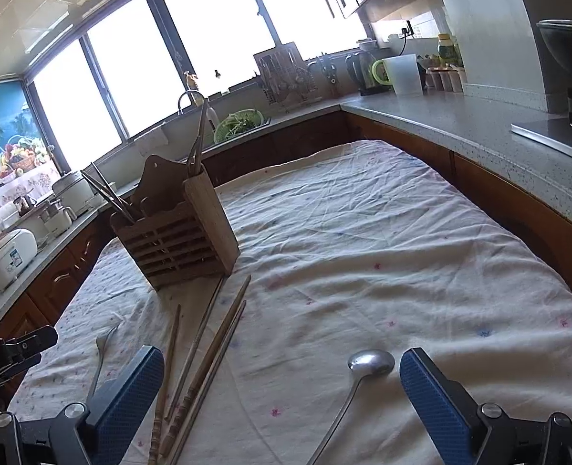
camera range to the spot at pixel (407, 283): 258 mm
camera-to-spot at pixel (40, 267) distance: 954 mm
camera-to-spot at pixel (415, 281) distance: 256 mm
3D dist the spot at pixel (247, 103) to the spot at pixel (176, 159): 605 mm
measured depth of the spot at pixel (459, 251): 263 mm
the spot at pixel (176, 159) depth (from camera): 1880 mm
